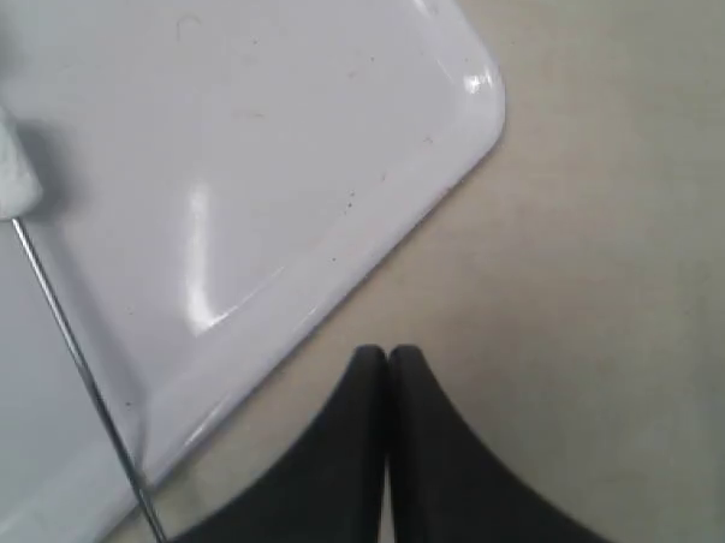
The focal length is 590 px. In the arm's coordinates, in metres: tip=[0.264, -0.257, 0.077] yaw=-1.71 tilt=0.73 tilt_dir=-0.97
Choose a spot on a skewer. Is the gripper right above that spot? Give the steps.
Skewer: at (85, 365)
Spot straight below the gripper: (250, 354)
Gap right in the image ≈ -0.044 m
Gap up in the image ≈ 0.000 m
Image right, in the arm's axes = (cos(yaw), sin(yaw)) = (cos(-1.71), sin(-1.71)) = (-0.139, -0.990)
Image up, in the arm's axes = (-sin(yaw), cos(yaw)) = (0.990, -0.139)
Move = gap right * image right + gap up * image up = -0.044 * (-0.139, -0.990) + 0.000 * (0.990, -0.139) = (0.006, 0.044) m
Target = tip + move = (0.264, -0.257) + (0.006, 0.044) = (0.270, -0.213) m
Distance to move = sqrt(0.006^2 + 0.044^2) = 0.044 m
Lined up (within 0.02 m)? 0.044 >= 0.02, so no
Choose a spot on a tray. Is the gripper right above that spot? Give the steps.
Tray: at (299, 149)
Spot straight below the gripper: (250, 354)
Gap right in the image ≈ 0.019 m
Gap up in the image ≈ 0.068 m
Image right, in the arm's axes = (cos(yaw), sin(yaw)) = (cos(-1.71), sin(-1.71)) = (-0.139, -0.990)
Image up, in the arm's axes = (-sin(yaw), cos(yaw)) = (0.990, -0.139)
Move = gap right * image right + gap up * image up = 0.019 * (-0.139, -0.990) + 0.068 * (0.990, -0.139) = (0.065, -0.028) m
Target = tip + move = (0.264, -0.257) + (0.065, -0.028) = (0.329, -0.285) m
Distance to move = sqrt(0.065^2 + (-0.028)^2) = 0.071 m
Lined up (within 0.02 m)? 0.071 >= 0.02, so no
